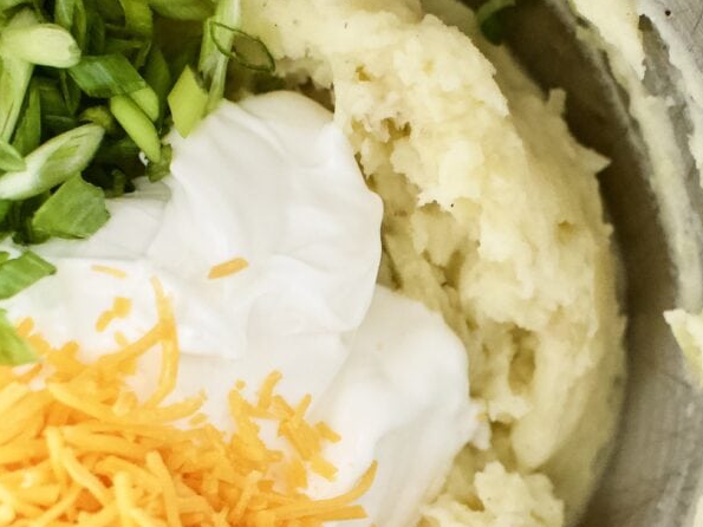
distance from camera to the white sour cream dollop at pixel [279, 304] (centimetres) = 32.2
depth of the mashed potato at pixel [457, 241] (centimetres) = 34.1
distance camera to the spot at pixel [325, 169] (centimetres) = 32.9
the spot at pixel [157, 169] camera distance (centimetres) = 32.6
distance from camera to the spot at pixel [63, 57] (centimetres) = 31.1
